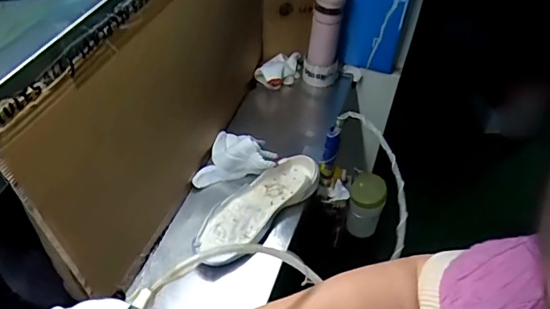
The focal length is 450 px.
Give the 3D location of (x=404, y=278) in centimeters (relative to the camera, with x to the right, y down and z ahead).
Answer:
(10.3, 9.8, 35.6)

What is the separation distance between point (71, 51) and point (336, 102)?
79.9 cm

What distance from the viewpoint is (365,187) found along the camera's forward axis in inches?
35.94

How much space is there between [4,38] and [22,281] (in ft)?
1.441

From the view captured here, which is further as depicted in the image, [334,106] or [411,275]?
[334,106]

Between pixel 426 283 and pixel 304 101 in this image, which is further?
pixel 304 101

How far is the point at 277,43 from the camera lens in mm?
1104

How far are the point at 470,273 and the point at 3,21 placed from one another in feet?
1.645

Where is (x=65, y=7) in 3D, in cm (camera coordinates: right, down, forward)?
(-22.5, -15.7, 47.9)

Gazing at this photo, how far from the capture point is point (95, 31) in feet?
1.611

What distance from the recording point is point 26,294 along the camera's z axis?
0.715 metres

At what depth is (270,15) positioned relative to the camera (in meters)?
1.027

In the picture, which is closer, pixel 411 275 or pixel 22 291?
pixel 411 275

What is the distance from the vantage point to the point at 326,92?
114.6cm

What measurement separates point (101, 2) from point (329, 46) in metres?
0.670

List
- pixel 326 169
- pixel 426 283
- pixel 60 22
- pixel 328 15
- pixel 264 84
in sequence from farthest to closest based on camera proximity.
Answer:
pixel 264 84, pixel 328 15, pixel 326 169, pixel 60 22, pixel 426 283

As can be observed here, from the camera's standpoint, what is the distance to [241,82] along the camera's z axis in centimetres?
105.7

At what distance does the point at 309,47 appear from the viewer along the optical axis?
1.098 meters

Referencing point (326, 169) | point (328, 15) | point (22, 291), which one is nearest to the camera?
point (22, 291)

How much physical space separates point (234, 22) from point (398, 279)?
723mm

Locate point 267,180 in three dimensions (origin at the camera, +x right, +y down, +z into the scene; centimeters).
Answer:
(-1.5, 5.0, 85.8)

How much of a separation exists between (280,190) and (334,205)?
156 mm

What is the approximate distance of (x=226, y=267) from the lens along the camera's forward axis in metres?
0.756
